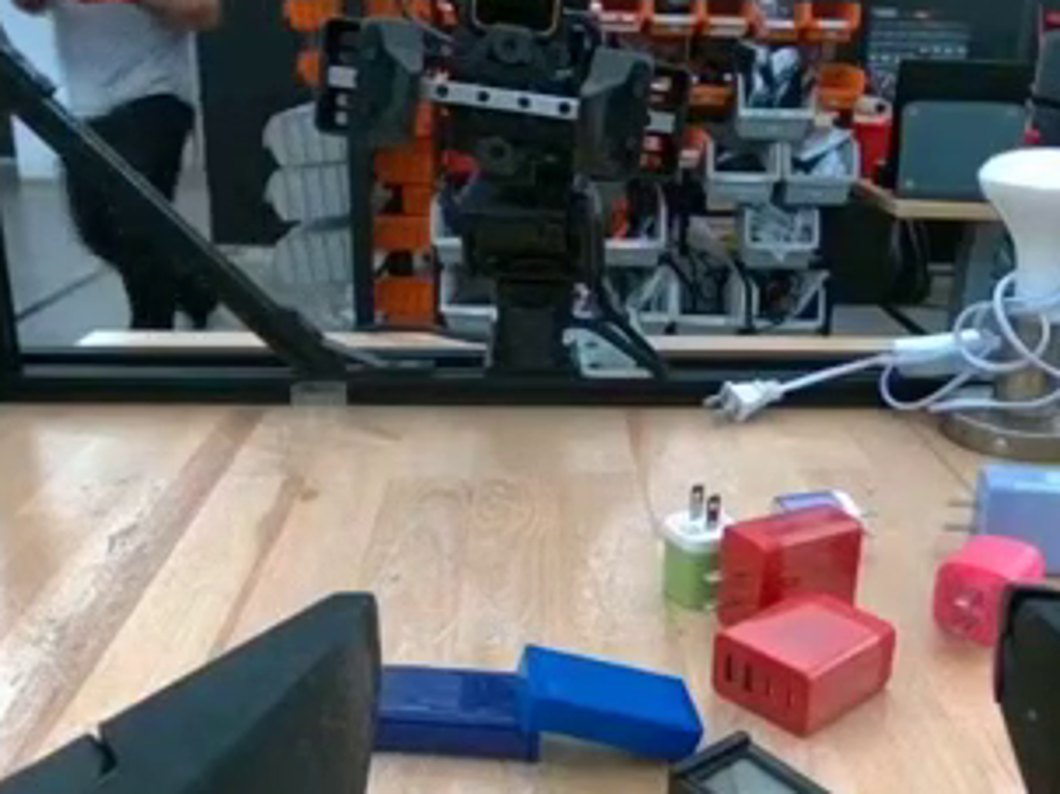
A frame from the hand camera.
Does the red block @ [806, 659] have a width smaller than 3.6 inches? Return JSON.
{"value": true}
What 3D move in camera directions (left/right, up/down, forward/back) takes the red block @ [806, 659] to the position of the dark blue block @ [620, 704]? I need it in inches. Positive means left and up and forward. Return JSON.
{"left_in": 2.7, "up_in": -0.4, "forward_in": -1.0}
